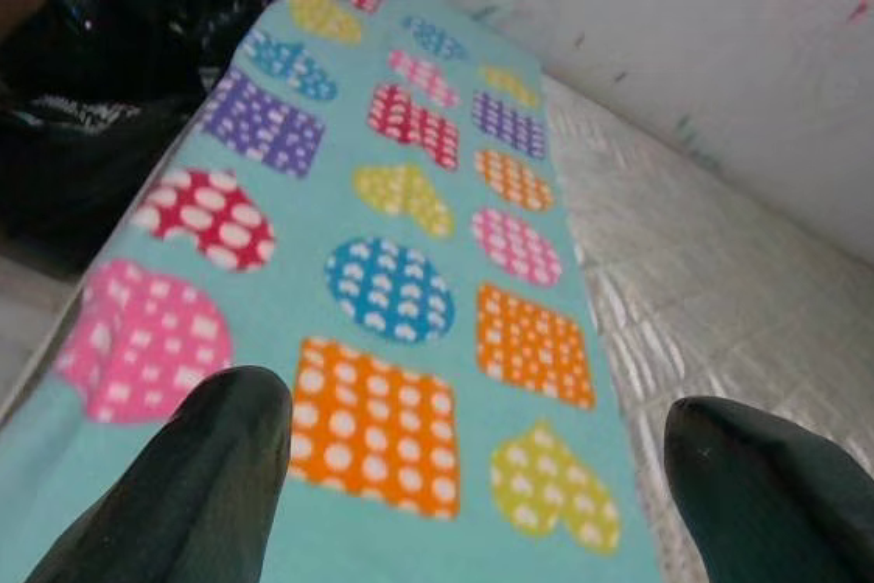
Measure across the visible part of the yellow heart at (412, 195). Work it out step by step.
Physical span ≈ 11.7 cm
Opposite edges: (357, 169), (450, 213)
Span in the image = sqrt((450 - 357)^2 + (213 - 169)^2) = 103 px
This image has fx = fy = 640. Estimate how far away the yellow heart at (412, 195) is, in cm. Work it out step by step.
Depth = focal length * physical span / span in the image = 640 * 11.7 / 103 = 72.7 cm
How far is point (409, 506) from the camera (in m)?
0.449
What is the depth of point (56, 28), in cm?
97.4
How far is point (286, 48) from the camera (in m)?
0.794
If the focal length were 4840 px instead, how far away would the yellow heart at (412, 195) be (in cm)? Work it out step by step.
Depth = focal length * physical span / span in the image = 4840 * 11.7 / 103 = 549.8 cm
